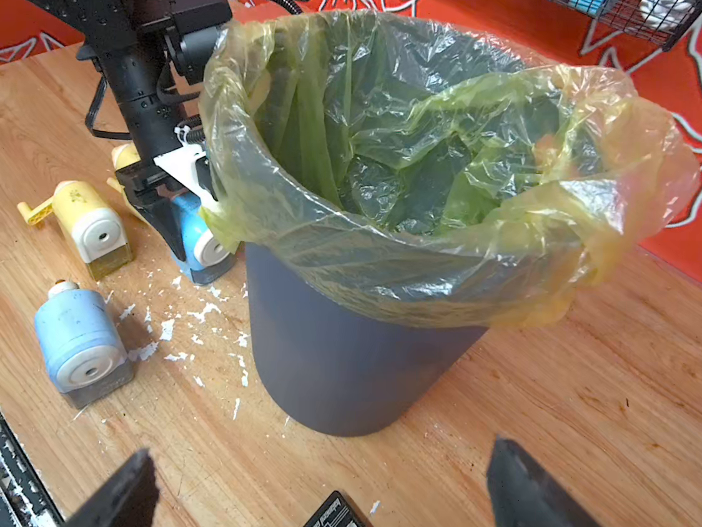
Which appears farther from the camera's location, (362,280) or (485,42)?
(485,42)

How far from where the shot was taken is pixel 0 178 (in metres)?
0.499

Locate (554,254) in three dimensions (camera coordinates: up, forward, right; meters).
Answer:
(0.005, 0.188, 0.088)

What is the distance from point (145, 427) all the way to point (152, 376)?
0.148ft

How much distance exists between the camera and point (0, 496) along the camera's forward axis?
1.090 ft

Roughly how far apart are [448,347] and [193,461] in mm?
251

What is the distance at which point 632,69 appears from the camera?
22.60 inches

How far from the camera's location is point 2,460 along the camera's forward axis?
1.135 feet

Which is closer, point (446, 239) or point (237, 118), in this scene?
point (446, 239)

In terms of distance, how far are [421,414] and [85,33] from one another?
0.439 m

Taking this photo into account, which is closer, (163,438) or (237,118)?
(237,118)

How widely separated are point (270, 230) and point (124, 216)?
0.391 meters

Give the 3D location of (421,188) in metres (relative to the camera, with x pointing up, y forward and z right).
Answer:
(0.067, 0.394, 0.065)

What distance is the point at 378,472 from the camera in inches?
15.99

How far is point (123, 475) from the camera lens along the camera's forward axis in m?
0.085

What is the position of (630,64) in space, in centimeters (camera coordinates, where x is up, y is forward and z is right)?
(25.2, 57.1, 37.5)

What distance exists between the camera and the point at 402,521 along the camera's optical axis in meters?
0.388

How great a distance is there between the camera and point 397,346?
0.857ft

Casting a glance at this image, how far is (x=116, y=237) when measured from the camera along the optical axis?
426mm

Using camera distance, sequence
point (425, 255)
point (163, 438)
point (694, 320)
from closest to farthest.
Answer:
1. point (425, 255)
2. point (163, 438)
3. point (694, 320)

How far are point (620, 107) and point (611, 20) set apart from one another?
11.75 inches

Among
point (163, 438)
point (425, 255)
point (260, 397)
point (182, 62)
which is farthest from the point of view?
point (260, 397)

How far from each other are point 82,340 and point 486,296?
0.996ft
